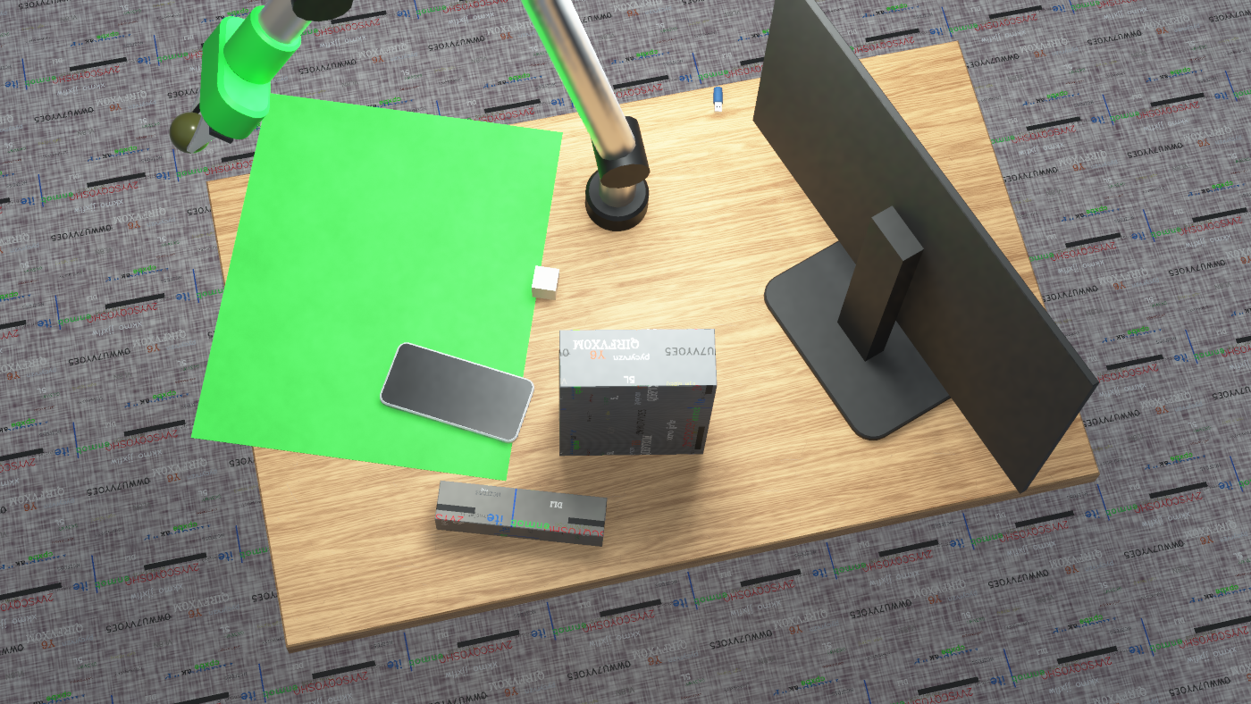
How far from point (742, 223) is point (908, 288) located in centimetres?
28.6

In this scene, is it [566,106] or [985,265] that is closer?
[985,265]

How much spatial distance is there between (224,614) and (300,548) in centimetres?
94.0

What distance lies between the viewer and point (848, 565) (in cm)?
314.5

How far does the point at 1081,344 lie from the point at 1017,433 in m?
1.27

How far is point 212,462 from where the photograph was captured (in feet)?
10.41

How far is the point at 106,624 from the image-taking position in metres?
3.08

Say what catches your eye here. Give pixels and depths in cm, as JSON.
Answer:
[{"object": "phone", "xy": [457, 392], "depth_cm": 226.0}, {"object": "box", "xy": [635, 391], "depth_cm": 206.8}]

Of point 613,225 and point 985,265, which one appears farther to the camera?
point 613,225

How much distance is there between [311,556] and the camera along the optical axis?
219.7 centimetres

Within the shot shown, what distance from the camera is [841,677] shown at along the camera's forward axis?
10.106 feet

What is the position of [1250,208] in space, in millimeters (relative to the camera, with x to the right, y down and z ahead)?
(1019, -234, 3389)

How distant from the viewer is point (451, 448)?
2.25 meters

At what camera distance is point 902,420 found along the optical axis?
7.426 ft

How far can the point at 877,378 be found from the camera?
2.28 meters

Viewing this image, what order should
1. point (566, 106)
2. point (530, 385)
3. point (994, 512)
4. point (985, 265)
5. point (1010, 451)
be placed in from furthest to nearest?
point (566, 106)
point (994, 512)
point (530, 385)
point (1010, 451)
point (985, 265)

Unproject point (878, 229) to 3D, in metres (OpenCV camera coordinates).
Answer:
(0.250, -0.121, 2.052)

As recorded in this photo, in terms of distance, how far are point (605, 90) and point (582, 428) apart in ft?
1.16
